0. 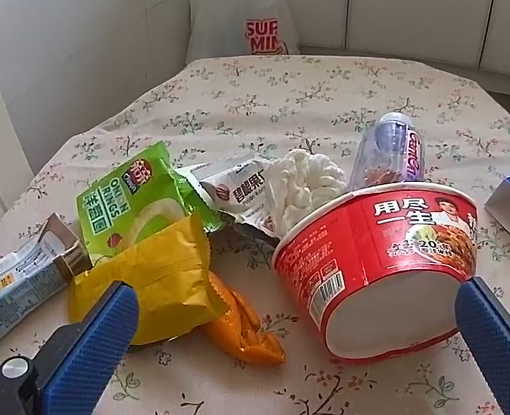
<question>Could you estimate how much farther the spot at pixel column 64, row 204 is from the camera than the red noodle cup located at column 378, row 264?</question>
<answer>17.5 centimetres</answer>
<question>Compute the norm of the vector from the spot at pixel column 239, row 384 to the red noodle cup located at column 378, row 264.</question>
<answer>11.9 centimetres</answer>
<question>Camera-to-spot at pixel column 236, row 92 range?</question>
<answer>50.8 centimetres</answer>
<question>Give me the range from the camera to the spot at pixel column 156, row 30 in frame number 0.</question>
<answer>80.3 centimetres</answer>
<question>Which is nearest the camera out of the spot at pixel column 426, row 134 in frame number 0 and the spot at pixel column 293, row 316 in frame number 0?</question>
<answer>The spot at pixel column 293, row 316 in frame number 0</answer>
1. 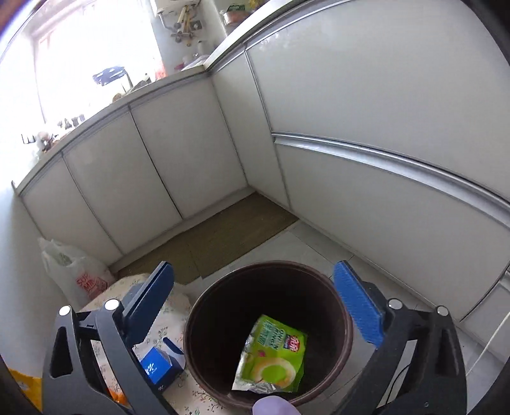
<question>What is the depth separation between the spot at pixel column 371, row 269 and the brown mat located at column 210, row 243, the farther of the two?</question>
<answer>36.9 centimetres</answer>
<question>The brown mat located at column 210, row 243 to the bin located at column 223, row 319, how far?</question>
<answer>58.4 centimetres</answer>
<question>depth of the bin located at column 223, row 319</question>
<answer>34.7 centimetres</answer>
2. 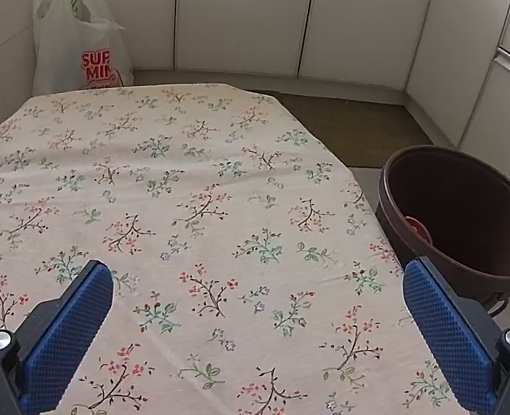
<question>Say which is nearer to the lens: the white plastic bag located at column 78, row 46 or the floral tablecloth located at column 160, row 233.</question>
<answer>The floral tablecloth</answer>
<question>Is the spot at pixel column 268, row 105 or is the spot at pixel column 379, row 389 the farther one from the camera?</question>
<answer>The spot at pixel column 268, row 105</answer>
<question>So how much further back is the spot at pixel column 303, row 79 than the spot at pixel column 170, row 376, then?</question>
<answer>88.7 centimetres</answer>
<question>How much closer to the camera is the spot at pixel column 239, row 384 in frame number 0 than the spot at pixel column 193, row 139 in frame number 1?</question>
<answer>63.7 centimetres</answer>
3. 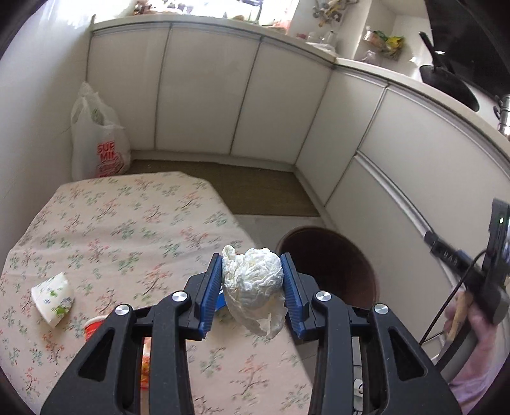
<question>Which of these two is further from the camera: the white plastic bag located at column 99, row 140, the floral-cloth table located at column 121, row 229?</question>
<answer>The white plastic bag</answer>
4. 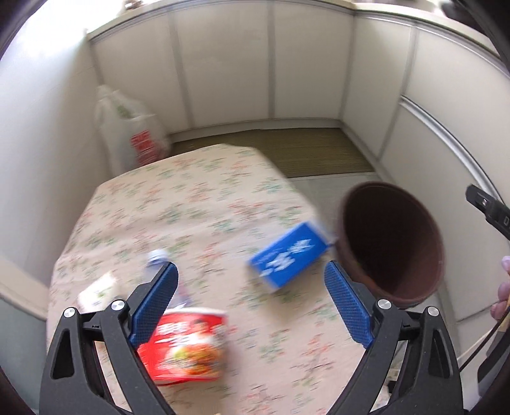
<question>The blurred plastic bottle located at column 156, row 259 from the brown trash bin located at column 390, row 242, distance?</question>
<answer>52.9 centimetres</answer>
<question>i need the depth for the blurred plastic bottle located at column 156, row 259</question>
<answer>26.2 centimetres</answer>
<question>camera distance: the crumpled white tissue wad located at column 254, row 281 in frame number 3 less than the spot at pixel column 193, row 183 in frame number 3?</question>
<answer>Yes</answer>
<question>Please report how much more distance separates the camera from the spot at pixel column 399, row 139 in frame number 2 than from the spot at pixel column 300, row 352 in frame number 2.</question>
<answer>79.2 centimetres</answer>
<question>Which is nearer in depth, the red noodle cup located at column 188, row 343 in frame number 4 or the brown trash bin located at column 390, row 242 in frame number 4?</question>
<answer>The red noodle cup</answer>
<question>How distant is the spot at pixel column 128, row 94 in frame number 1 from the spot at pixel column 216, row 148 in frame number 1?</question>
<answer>52.4 centimetres</answer>
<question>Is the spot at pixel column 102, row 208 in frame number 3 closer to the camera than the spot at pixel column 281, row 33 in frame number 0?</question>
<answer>Yes</answer>
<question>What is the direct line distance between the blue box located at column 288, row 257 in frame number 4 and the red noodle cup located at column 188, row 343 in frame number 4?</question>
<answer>16.7 centimetres</answer>
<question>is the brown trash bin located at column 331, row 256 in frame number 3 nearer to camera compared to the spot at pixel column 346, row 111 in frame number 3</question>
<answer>Yes</answer>
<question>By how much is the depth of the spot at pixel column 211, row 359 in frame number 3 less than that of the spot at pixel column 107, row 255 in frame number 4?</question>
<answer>8.7 centimetres</answer>
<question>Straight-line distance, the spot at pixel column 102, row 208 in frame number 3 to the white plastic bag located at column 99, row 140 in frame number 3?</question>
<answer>46.7 centimetres</answer>
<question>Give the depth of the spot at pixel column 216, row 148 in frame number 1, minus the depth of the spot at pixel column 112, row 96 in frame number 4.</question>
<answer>37.9 centimetres</answer>
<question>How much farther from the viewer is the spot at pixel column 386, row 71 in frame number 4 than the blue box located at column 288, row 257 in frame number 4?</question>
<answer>22.6 centimetres</answer>
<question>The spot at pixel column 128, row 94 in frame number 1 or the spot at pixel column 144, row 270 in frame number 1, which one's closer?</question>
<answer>The spot at pixel column 128, row 94 in frame number 1</answer>
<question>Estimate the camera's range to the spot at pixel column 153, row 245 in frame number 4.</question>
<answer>32.3 centimetres</answer>
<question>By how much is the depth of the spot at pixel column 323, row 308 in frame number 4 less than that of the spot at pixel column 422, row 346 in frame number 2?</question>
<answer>5.0 centimetres</answer>
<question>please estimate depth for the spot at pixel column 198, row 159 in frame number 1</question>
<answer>92.0 centimetres</answer>
